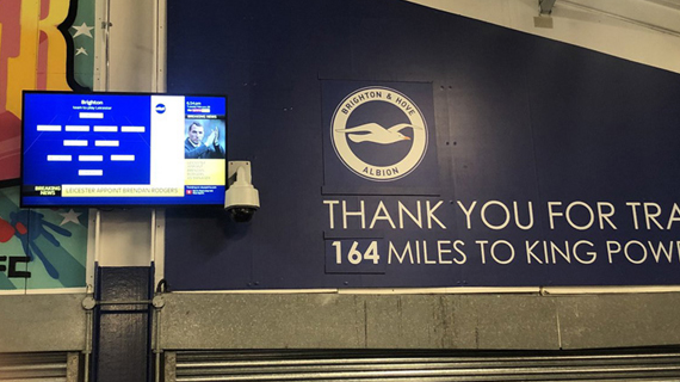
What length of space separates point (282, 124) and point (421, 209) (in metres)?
1.03

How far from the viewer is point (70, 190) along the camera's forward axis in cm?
417

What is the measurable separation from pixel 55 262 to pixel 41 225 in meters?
0.24

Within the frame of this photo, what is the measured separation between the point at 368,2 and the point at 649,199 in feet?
7.50

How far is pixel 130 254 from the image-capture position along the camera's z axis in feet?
14.1

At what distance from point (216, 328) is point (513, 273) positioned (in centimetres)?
185

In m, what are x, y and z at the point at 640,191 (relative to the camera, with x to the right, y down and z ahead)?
(1.99, 0.00, 4.91)

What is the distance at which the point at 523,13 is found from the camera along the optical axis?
513cm

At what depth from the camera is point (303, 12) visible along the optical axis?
4.88 m

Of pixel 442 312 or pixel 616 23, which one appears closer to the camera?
pixel 442 312

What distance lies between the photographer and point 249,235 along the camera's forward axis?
4436mm

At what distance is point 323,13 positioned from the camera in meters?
4.90

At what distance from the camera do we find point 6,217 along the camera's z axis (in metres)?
4.28

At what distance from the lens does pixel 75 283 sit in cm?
425

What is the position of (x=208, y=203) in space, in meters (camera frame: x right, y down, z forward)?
(-0.77, 0.07, 4.29)

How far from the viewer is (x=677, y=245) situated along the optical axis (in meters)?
4.84

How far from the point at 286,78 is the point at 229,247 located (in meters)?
1.16

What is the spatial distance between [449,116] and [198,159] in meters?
1.66

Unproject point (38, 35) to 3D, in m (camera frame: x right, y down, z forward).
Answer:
(-1.86, -0.96, 4.56)

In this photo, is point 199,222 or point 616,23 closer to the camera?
point 199,222
